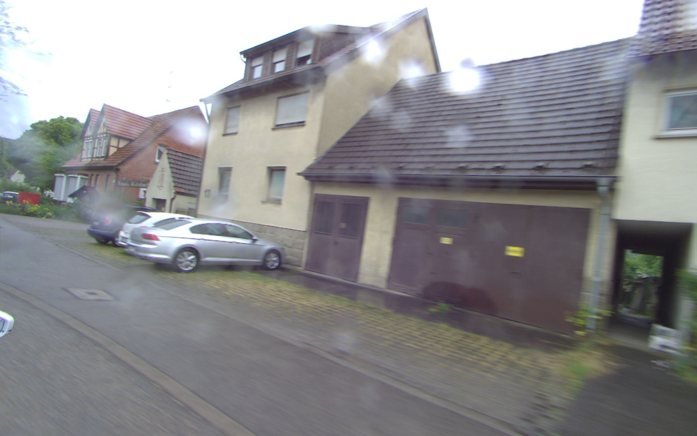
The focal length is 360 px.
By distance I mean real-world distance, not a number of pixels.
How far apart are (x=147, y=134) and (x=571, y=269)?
31314 mm

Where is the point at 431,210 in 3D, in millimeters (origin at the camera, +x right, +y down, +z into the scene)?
(2191, -457, 9585)

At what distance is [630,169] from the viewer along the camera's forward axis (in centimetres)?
694

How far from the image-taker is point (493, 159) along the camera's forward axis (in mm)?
8732

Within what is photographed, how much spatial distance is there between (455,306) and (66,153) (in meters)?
48.1

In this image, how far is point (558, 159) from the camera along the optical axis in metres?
7.79

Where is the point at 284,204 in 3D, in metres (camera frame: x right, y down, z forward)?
(-2.45, -0.86, 13.46)

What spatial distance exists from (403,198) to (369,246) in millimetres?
1773

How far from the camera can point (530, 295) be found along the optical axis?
7.89m

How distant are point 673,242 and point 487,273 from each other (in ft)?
19.4

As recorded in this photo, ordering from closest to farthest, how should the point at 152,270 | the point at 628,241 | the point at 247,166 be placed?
the point at 152,270
the point at 628,241
the point at 247,166

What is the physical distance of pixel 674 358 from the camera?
20.0ft

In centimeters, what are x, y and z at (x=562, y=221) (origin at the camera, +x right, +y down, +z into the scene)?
(452, -13, 762)

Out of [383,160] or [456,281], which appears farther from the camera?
[383,160]

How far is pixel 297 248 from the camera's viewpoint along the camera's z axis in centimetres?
1280

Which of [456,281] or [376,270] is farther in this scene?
[376,270]

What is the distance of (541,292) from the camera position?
25.3ft

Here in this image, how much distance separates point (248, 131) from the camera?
50.8 feet

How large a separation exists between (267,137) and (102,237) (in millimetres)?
7075

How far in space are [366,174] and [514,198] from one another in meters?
4.05

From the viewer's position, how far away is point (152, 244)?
904cm

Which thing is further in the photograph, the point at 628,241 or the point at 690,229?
the point at 628,241

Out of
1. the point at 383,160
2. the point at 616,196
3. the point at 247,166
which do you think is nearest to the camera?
the point at 616,196
